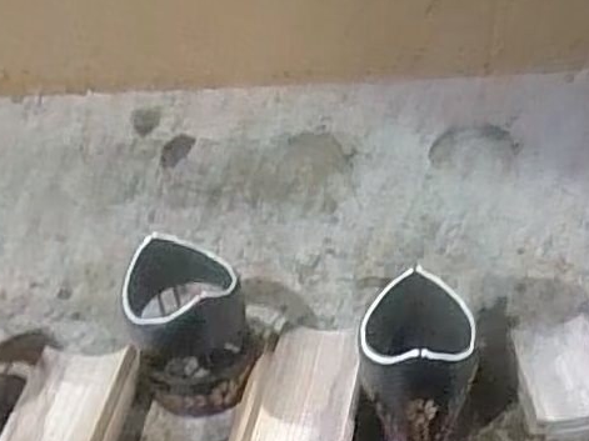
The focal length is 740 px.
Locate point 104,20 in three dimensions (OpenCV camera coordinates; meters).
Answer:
(-0.207, -0.223, 0.894)

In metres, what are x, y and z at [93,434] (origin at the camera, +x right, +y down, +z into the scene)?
(-0.140, 0.152, 0.554)

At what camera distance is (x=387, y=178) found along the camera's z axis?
77.3 cm

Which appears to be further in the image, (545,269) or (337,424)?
(545,269)

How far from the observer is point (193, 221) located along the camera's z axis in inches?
29.85

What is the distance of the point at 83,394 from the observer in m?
0.58

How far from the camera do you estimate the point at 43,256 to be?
29.16 inches

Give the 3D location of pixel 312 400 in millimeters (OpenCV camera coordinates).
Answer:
(14, 134, 554)

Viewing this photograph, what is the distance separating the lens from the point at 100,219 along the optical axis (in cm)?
77.6

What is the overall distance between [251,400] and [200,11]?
0.49m

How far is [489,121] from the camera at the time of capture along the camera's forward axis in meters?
0.82

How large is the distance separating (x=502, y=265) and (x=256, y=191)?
265 mm

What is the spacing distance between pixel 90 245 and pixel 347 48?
370 millimetres

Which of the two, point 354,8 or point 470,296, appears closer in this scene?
point 470,296

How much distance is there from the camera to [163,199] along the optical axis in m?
0.79

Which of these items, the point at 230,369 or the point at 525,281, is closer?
the point at 230,369

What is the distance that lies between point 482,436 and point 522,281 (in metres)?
0.16

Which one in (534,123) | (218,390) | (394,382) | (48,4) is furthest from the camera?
(48,4)

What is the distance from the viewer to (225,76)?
92.5 centimetres

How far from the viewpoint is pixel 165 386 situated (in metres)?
0.60

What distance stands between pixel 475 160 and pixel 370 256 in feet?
0.58

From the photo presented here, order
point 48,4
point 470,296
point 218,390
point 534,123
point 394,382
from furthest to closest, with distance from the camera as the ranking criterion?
point 48,4 > point 534,123 > point 470,296 > point 218,390 > point 394,382
